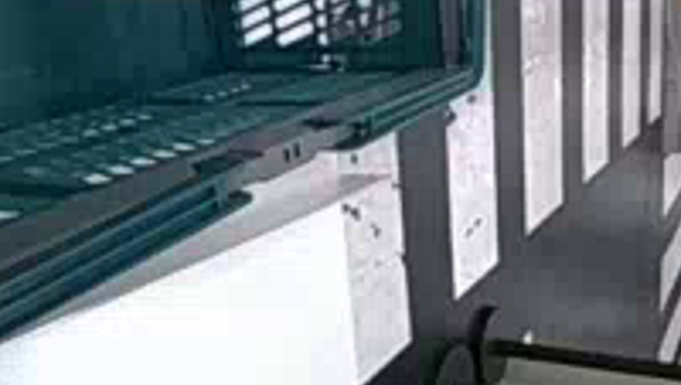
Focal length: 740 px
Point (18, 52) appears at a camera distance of 34 cm.
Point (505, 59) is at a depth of 279 cm.
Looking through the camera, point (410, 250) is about 225 cm away.
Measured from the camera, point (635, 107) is 481 cm away.
